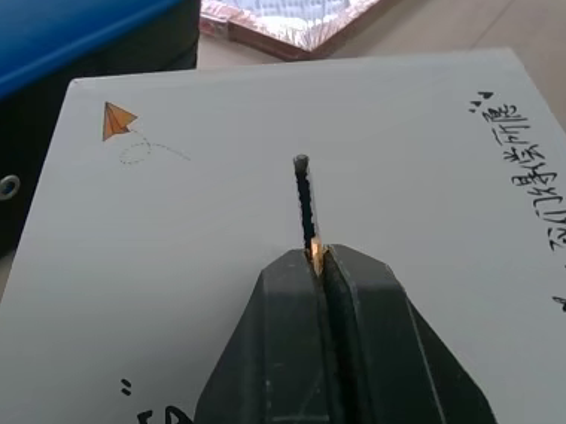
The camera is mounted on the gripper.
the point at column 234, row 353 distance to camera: 0.07 m.
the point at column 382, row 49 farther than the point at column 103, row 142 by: 0.27 m.
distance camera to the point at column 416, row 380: 0.06 m.
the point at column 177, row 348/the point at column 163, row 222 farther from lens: The point at column 163, row 222.
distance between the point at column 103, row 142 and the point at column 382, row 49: 0.31 m.
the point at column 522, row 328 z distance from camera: 0.10 m.
